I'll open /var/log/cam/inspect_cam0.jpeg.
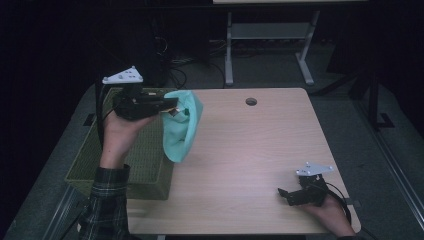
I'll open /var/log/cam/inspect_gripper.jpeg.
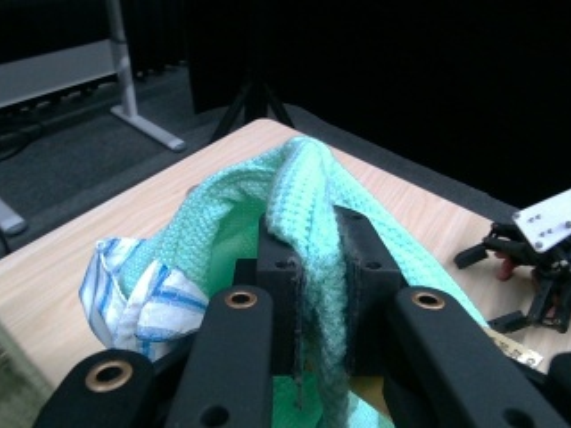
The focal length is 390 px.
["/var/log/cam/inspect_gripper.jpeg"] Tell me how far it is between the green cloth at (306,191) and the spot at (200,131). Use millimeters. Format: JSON {"value_mm": 1963}
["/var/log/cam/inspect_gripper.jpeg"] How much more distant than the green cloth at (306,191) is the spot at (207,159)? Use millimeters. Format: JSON {"value_mm": 533}
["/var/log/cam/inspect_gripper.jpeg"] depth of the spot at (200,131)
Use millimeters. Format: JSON {"value_mm": 1963}
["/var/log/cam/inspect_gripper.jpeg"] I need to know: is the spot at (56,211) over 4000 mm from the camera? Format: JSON {"value": false}
